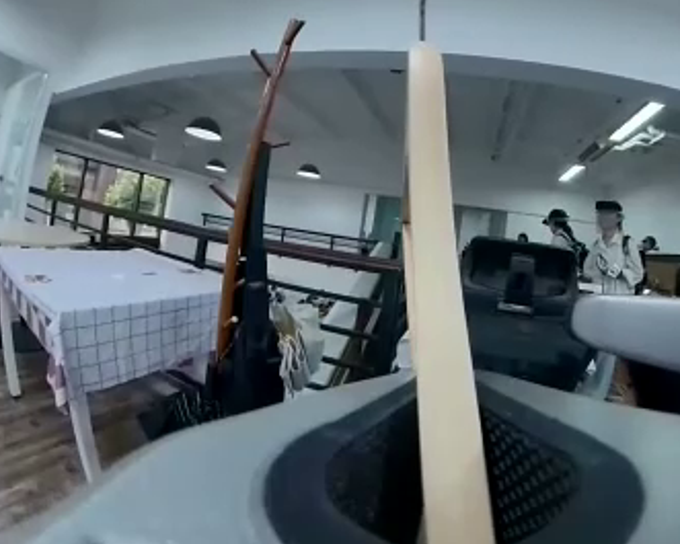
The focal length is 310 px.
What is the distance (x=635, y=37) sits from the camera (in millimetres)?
843

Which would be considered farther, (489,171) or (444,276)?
(489,171)

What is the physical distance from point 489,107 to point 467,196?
90.09 inches

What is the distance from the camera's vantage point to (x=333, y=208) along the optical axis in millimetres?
7185

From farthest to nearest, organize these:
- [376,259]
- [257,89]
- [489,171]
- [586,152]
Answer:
[489,171] → [257,89] → [586,152] → [376,259]

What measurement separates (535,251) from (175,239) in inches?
331.85

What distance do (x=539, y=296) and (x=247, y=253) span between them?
77.4cm

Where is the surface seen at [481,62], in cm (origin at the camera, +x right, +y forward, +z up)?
(69.9, 127.7, 111.4)

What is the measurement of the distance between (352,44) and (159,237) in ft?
26.134

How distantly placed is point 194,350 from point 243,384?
27.07 inches

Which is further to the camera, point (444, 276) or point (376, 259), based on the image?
point (376, 259)

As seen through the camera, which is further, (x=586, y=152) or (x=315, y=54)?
(x=586, y=152)

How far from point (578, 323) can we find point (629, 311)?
0.081 ft

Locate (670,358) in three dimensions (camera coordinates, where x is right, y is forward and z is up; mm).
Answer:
(122, 76, -41)

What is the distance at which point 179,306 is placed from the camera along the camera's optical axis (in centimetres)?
130.2

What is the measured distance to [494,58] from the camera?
121.0 cm

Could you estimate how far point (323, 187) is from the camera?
7211 millimetres

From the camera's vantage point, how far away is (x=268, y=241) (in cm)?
190.5

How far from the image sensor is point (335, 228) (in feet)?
23.731

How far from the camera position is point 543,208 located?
533.1 cm

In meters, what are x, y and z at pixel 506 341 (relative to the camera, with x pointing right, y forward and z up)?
(0.417, 0.721, -0.196)

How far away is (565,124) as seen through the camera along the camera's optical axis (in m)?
3.487

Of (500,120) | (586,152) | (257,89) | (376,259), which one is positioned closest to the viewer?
(376,259)
